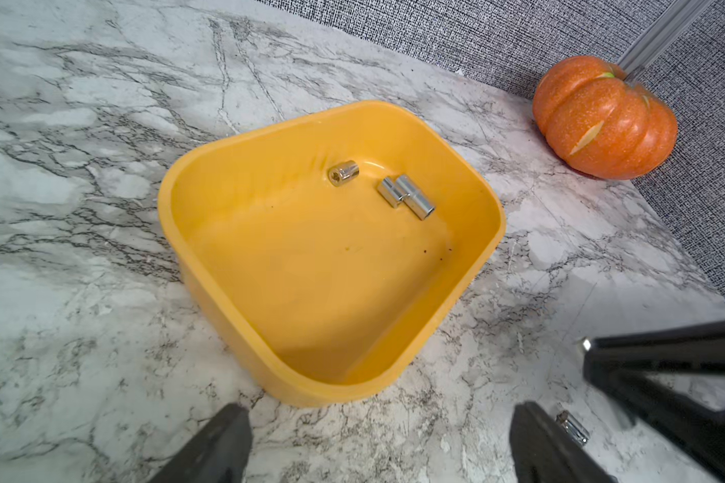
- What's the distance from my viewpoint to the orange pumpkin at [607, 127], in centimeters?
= 47.8
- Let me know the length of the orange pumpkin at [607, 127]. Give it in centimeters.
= 20.6
